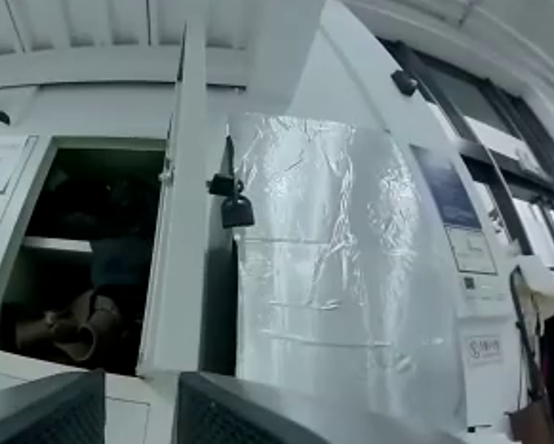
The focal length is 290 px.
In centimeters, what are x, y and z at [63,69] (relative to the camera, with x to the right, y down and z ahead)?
(-100.3, -83.0, 109.7)

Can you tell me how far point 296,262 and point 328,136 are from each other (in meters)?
0.34

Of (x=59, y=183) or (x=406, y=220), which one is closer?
(x=59, y=183)

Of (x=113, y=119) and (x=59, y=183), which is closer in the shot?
(x=59, y=183)

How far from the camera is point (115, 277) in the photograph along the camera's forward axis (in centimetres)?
35.7

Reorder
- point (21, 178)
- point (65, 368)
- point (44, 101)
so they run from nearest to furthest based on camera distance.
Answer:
point (65, 368), point (21, 178), point (44, 101)

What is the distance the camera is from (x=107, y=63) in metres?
1.18

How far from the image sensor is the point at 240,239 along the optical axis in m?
0.48

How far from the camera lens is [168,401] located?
0.30 metres

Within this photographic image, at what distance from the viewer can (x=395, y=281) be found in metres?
0.55

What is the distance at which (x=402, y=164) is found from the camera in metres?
0.73

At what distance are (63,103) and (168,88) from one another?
0.55 meters

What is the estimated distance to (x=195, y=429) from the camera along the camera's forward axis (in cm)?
8.6

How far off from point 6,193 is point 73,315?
0.835 ft

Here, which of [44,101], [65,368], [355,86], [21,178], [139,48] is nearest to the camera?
[65,368]

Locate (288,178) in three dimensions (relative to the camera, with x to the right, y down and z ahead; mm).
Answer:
(24, -84, 588)

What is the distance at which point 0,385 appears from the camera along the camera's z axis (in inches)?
8.40

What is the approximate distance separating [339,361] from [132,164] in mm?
508

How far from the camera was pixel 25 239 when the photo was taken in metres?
0.36

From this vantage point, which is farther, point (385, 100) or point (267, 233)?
point (385, 100)

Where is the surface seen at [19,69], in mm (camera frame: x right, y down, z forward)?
(-1264, -879, 1011)

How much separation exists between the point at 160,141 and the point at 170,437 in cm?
49.4

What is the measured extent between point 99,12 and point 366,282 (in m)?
1.58
